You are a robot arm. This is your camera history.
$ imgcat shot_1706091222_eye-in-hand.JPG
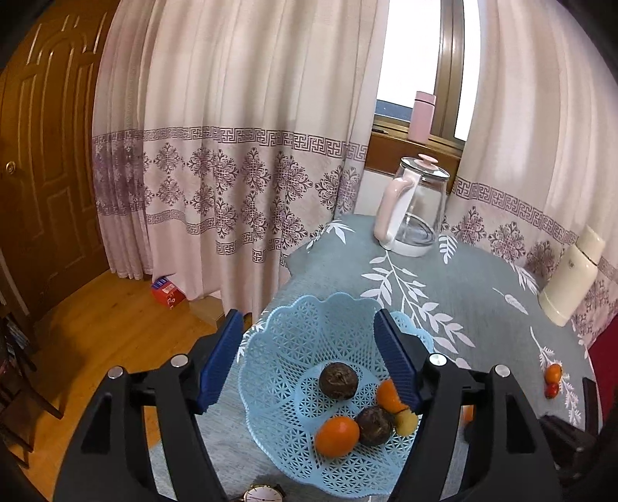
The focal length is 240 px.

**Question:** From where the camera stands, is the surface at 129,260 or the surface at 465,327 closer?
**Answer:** The surface at 465,327.

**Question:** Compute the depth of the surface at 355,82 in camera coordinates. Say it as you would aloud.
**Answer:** Fifty-one centimetres.

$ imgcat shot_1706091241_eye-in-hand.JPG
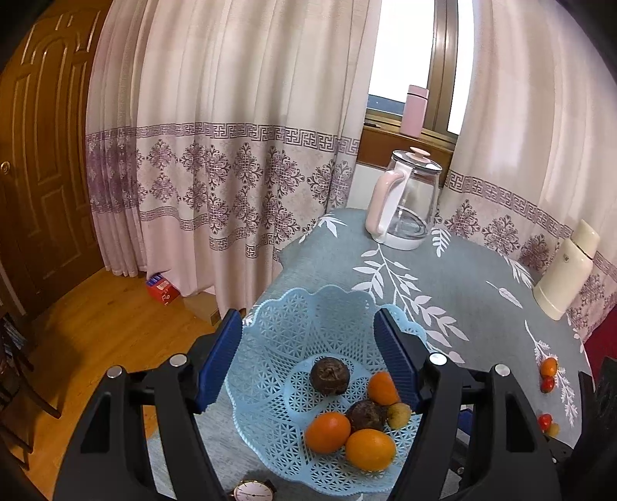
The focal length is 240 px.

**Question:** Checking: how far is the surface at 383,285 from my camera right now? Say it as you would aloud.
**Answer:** Thirty-seven centimetres.

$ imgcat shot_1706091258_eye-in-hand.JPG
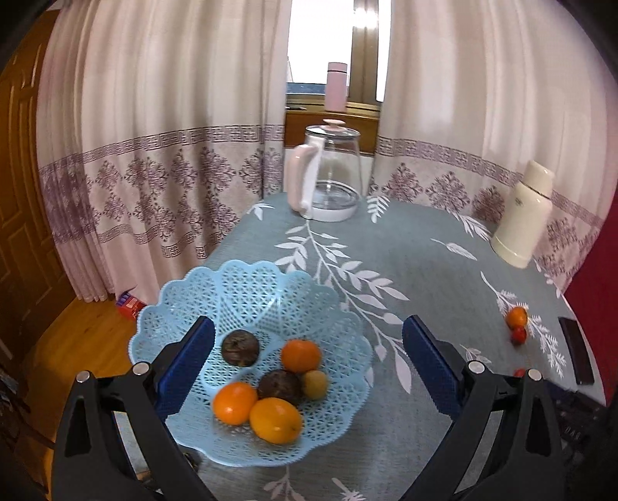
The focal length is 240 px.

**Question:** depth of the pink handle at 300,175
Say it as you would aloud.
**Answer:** Forty-one centimetres.

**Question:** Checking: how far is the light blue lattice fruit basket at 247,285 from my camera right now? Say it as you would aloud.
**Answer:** Twenty-seven centimetres.

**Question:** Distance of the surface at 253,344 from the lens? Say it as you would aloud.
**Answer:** Twenty-two centimetres.

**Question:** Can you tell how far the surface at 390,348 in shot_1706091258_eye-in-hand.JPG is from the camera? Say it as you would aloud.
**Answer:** Twenty-five centimetres.

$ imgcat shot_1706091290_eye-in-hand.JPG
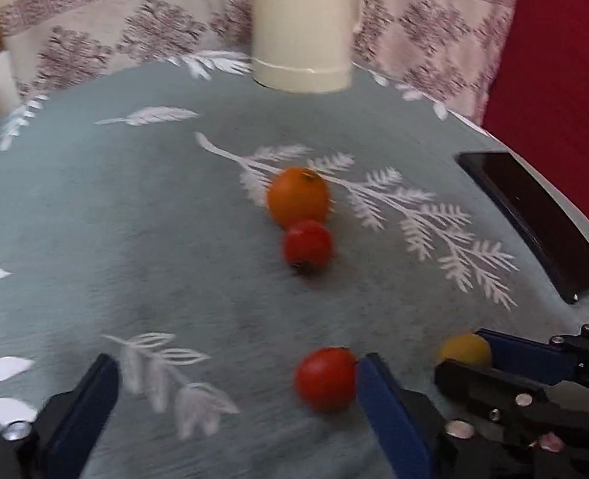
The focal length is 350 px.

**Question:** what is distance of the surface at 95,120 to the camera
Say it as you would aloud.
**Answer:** Thirty-three centimetres.

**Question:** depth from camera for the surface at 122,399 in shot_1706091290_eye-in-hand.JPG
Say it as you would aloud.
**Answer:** Fourteen centimetres.

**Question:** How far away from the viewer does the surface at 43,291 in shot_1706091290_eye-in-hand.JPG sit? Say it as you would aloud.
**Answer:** Seventeen centimetres.

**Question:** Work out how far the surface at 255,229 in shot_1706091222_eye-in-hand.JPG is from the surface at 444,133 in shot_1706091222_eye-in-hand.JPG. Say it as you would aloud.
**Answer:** Seventy-three centimetres.

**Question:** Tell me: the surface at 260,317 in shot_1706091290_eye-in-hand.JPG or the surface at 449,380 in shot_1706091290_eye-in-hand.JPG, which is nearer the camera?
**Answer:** The surface at 449,380 in shot_1706091290_eye-in-hand.JPG.

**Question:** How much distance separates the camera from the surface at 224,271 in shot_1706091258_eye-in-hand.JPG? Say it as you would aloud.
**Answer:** Twenty-six centimetres.

